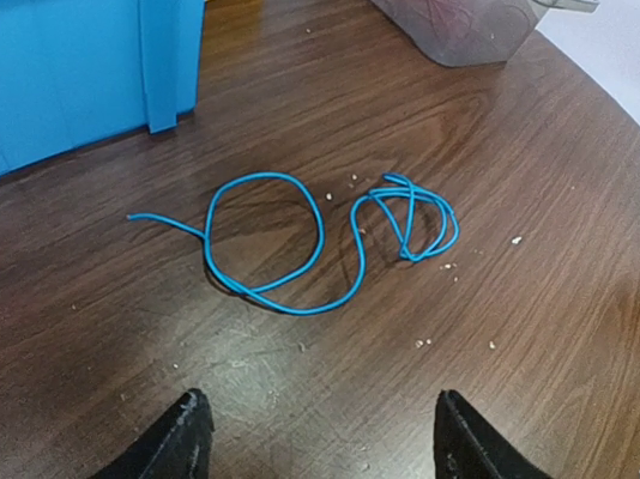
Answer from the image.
**if the gripper shifts left, is it moving toward the blue plastic bin at [64, 8]?**
yes

**To increase the distance from the blue plastic bin at [64, 8], which vertical direction in the image should the gripper take?**
down

